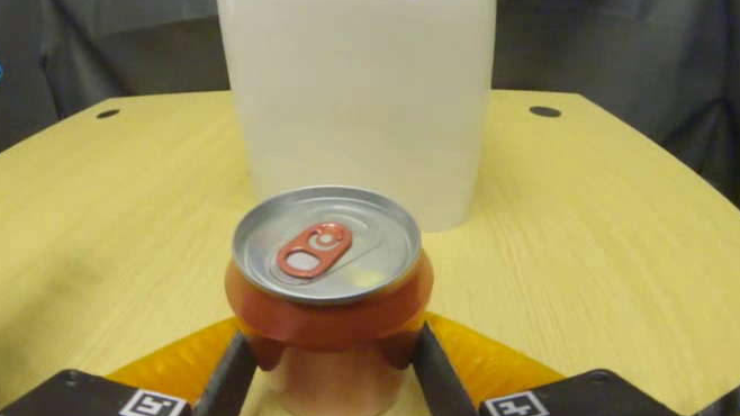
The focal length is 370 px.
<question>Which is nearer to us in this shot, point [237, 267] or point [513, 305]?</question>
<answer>point [237, 267]</answer>
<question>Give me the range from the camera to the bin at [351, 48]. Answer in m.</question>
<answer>0.204</answer>
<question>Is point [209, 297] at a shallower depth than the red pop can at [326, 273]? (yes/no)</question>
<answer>No</answer>
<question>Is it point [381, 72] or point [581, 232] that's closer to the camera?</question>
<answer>point [381, 72]</answer>
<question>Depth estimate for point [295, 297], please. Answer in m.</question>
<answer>0.089</answer>
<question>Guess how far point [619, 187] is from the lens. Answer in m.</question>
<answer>0.323</answer>
